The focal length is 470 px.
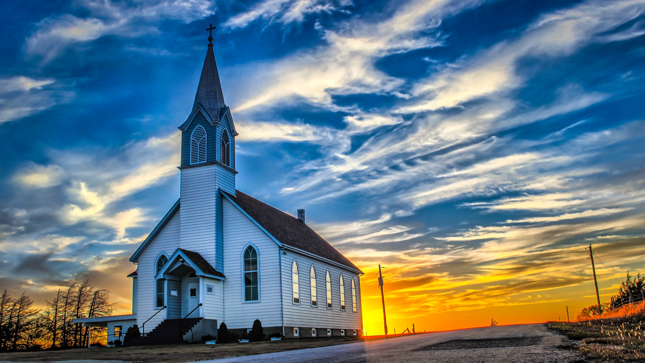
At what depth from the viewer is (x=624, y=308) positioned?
24906mm

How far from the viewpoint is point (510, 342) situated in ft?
42.1

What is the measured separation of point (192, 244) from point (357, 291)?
59.1 ft

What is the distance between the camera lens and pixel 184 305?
28781 mm

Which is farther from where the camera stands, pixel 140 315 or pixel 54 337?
pixel 54 337

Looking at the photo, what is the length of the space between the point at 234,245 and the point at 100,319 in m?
10.2

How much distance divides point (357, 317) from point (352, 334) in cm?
226

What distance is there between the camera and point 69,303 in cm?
4472

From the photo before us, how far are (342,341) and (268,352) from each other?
715cm

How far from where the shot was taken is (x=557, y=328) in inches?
794

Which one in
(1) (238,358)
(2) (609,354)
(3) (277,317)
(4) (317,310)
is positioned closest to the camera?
(2) (609,354)

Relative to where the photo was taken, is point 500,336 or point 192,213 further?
point 192,213

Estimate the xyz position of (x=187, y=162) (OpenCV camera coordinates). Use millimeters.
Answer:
(-8727, -1250, 30516)

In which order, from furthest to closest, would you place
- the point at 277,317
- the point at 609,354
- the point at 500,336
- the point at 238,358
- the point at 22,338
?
the point at 22,338 → the point at 277,317 → the point at 500,336 → the point at 238,358 → the point at 609,354

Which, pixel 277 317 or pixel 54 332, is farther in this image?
pixel 54 332

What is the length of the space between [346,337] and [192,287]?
11576mm

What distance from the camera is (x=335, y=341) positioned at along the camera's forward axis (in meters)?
22.0

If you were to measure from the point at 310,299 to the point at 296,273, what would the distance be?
2671 millimetres

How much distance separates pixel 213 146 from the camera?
30078 mm

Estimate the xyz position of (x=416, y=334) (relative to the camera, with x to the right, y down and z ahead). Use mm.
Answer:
(6539, 10592, 32844)

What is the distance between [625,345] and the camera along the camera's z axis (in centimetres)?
832

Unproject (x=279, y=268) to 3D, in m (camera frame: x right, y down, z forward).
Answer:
(-2.47, 5.02, 27.44)

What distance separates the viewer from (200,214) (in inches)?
1153
